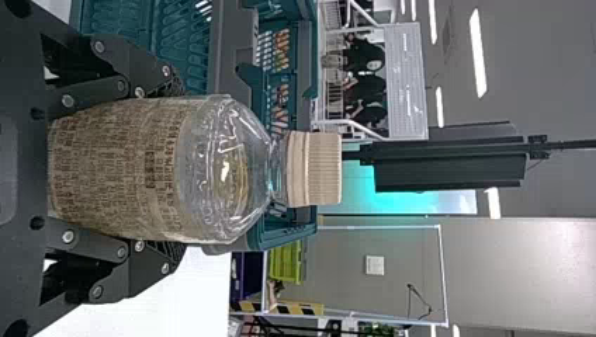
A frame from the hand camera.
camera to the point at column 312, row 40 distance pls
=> It's 0.61 meters away.
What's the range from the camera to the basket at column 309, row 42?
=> Somewhere near 0.61 meters.
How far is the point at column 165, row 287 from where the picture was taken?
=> About 0.54 meters from the camera.
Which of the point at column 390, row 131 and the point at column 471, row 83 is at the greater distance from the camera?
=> That's the point at column 471, row 83.
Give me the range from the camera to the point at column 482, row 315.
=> It's about 1.95 meters away.
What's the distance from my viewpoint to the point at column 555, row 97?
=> 2.62 meters or so.
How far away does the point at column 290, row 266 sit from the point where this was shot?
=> Somewhere near 1.97 meters.
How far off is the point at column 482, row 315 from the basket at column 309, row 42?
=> approx 2.14 meters
